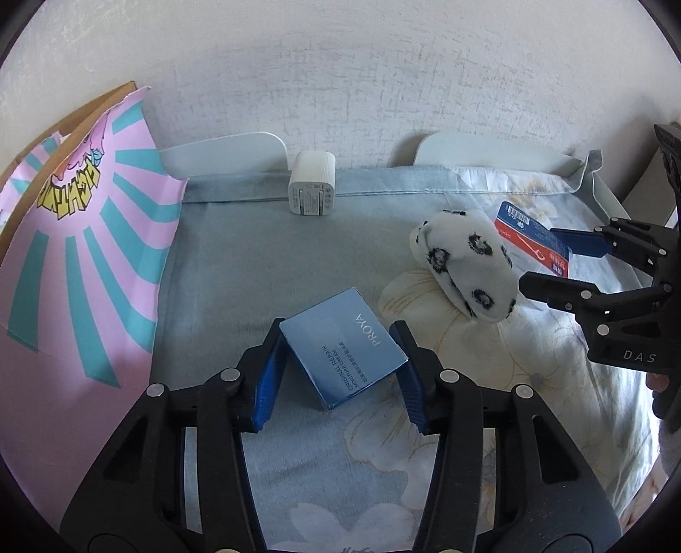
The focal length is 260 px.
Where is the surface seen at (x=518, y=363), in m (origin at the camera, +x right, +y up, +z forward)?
(0.113, -0.059, 0.130)

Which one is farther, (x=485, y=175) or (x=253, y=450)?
(x=485, y=175)

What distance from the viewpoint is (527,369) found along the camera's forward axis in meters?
0.128

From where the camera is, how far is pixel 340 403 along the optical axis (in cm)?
8.4

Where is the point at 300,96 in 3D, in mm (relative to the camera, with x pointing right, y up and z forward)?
(-28, 125, 157)

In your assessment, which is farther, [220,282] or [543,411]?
[220,282]

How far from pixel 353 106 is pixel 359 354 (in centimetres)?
17.3

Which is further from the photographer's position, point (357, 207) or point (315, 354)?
point (357, 207)

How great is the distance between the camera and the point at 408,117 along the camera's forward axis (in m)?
0.182

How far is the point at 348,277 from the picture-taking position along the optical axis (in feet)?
0.492

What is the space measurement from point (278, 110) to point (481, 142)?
0.175 metres

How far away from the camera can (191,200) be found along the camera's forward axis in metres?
0.175

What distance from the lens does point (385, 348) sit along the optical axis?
0.305ft

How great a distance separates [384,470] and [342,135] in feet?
0.729

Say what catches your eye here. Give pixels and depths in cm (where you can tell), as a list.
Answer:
- case (532, 238)
- white spotted sock (464, 272): 13.5 cm
- white charger plug (311, 189): 16.2 cm
- small blue PROYA box (343, 347): 9.4 cm
- floral cloth (298, 468): 9.2 cm

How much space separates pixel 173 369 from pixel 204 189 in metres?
0.135

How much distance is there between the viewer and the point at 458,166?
211mm

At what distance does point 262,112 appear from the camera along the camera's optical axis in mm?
161
